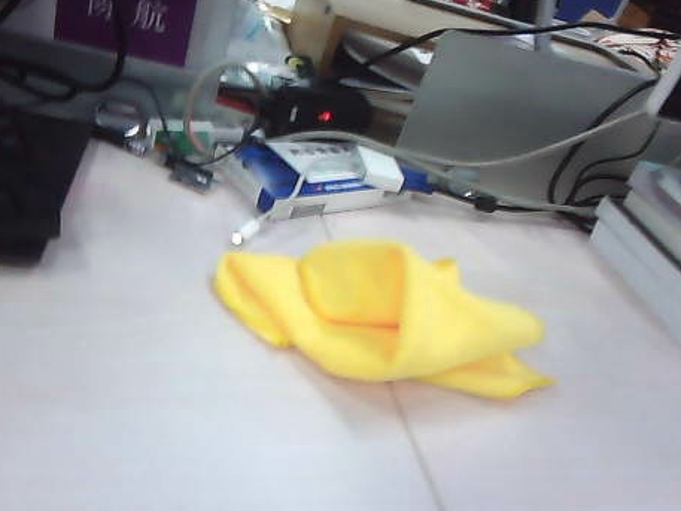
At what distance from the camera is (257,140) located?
25.71 inches

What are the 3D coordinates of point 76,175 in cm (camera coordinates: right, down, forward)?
(-21.5, -6.6, 54.2)

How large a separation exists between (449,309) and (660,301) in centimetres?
33.0

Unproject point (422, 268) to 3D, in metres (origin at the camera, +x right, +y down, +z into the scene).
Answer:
(0.052, 0.009, 0.433)

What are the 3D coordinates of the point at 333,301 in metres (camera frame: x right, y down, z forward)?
(-0.005, 0.032, 0.471)

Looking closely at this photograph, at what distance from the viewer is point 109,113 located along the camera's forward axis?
604mm

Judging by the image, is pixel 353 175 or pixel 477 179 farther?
pixel 477 179

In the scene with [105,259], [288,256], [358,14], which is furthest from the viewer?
[358,14]

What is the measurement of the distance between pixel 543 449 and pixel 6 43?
0.518 meters

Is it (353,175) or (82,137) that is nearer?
(82,137)

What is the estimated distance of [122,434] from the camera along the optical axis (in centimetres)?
35.3

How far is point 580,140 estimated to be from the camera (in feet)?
2.450

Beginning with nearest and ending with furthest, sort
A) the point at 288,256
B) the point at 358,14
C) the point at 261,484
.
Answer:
the point at 261,484, the point at 288,256, the point at 358,14

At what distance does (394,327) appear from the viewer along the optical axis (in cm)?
46.6

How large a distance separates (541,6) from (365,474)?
629 millimetres

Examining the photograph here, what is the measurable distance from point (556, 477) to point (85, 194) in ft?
1.301

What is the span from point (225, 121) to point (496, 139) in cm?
29.3

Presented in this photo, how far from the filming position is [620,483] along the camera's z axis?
1.492 ft

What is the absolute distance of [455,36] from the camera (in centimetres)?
66.5

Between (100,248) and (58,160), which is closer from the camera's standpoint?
(100,248)

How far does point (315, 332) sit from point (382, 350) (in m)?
0.047

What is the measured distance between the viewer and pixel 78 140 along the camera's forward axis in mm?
568

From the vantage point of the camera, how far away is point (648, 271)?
68.6 cm
